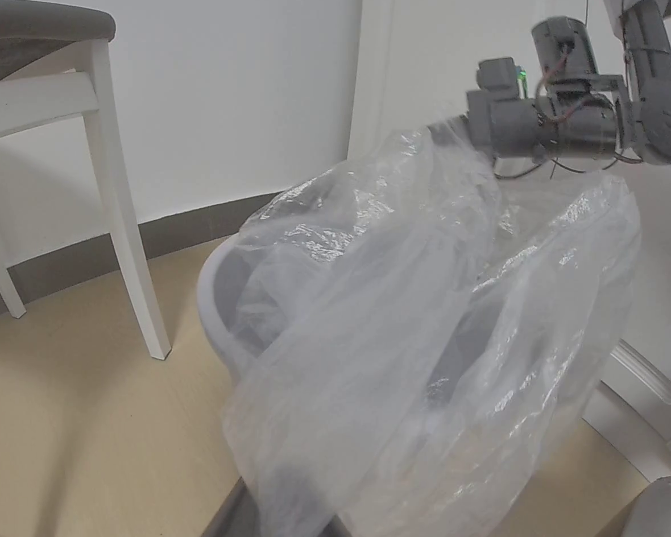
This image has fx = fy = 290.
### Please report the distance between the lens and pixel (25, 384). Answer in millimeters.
Roughly 277 mm

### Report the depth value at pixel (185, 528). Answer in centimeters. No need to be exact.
Roughly 20 cm

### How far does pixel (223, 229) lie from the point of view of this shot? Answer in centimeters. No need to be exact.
Roughly 74 cm

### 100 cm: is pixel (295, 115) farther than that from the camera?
No

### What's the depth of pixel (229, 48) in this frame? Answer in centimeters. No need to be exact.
Roughly 55 cm

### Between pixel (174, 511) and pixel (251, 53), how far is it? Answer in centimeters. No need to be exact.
Roughly 85 cm

